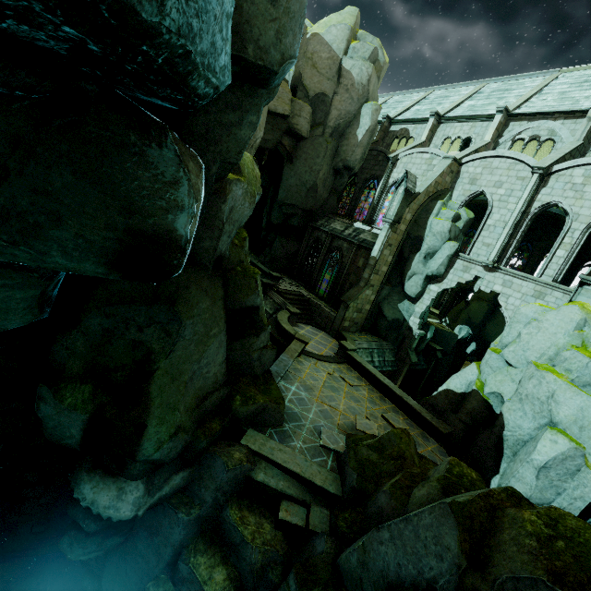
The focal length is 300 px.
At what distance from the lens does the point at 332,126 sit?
25.7 meters

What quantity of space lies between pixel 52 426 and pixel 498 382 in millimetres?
16696

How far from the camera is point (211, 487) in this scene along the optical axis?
28.5ft

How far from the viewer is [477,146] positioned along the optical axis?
23.0 metres

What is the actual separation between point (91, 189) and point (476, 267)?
2225 centimetres

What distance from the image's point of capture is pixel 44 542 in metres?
11.0

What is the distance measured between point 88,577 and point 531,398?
17.1m

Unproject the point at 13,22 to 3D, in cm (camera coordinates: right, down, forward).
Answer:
(-263, -254, 276)

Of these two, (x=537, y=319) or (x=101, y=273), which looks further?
(x=537, y=319)

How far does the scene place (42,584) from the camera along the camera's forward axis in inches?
422

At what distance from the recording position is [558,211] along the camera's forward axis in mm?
27578

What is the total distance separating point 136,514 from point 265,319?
7092mm

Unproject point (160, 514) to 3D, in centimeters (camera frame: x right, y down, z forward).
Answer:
(-400, 648, 873)

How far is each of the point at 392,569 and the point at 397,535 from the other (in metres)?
0.62

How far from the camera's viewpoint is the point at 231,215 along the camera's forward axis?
9.56m

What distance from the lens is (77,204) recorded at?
16.3 ft

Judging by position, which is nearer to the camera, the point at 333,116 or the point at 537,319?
the point at 537,319

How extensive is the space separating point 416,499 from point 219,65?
956cm

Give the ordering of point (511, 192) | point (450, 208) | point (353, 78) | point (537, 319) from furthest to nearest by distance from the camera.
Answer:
1. point (353, 78)
2. point (450, 208)
3. point (511, 192)
4. point (537, 319)

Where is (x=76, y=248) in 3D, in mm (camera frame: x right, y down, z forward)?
(-3911, -832, 5270)

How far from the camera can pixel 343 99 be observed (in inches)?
989

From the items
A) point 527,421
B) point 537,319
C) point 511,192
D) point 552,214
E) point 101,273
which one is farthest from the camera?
point 552,214

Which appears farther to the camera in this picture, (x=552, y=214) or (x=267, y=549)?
(x=552, y=214)
